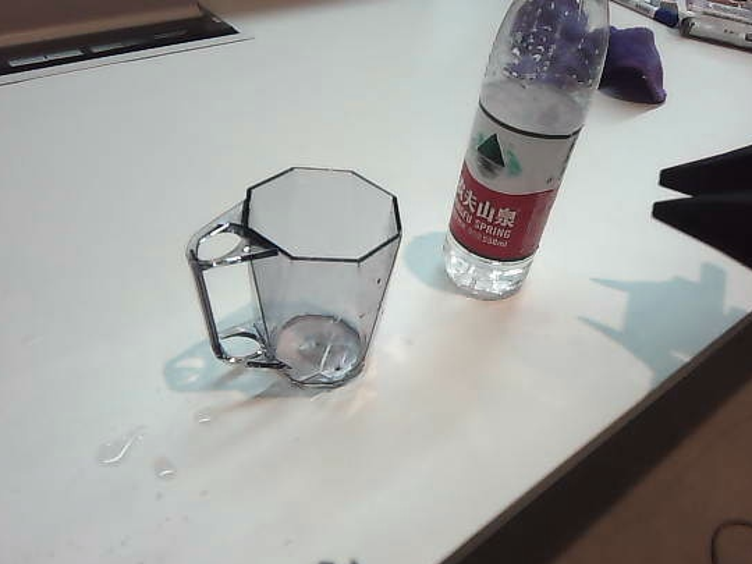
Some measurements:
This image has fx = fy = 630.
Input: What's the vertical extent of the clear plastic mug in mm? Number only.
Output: 101
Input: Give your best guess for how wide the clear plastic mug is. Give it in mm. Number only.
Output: 97
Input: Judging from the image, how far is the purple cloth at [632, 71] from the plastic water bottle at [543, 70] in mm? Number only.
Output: 415
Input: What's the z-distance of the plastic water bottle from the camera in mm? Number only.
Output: 327
